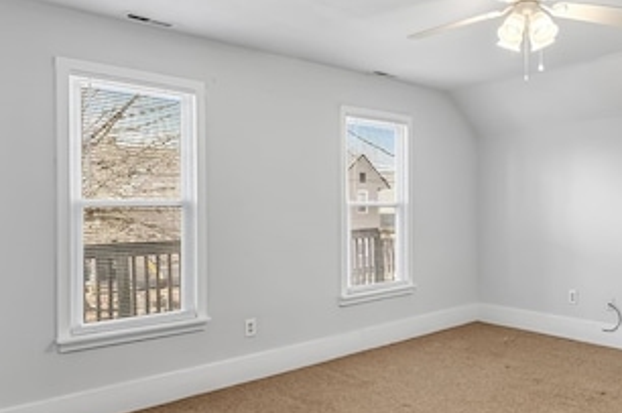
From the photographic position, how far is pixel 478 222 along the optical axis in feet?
19.4

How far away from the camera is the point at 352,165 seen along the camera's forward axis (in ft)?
16.7

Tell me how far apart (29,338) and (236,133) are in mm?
1828

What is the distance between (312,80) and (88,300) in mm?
2299

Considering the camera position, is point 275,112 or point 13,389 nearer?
point 13,389

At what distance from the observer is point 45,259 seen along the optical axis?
353 centimetres

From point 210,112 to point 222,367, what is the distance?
1805mm

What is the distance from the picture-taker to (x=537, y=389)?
145 inches

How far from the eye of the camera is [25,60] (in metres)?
3.50

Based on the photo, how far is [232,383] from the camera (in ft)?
13.6

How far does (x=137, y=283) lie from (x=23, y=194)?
2.89 feet

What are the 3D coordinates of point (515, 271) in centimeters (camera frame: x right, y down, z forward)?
(216, 68, 555)

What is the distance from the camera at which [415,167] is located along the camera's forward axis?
17.7ft

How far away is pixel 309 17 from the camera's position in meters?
3.54

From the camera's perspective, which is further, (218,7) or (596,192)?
(596,192)

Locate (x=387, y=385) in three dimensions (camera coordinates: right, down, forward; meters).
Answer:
(0.58, 1.29, 3.98)

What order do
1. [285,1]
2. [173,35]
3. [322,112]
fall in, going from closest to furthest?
1. [285,1]
2. [173,35]
3. [322,112]

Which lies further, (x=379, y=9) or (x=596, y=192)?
(x=596, y=192)

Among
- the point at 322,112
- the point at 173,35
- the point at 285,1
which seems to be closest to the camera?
the point at 285,1

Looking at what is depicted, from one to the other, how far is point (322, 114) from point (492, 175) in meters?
2.19

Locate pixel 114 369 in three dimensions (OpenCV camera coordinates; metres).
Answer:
(-1.17, 1.02, 3.73)

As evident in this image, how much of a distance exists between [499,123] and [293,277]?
274 cm

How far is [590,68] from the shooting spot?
14.0ft
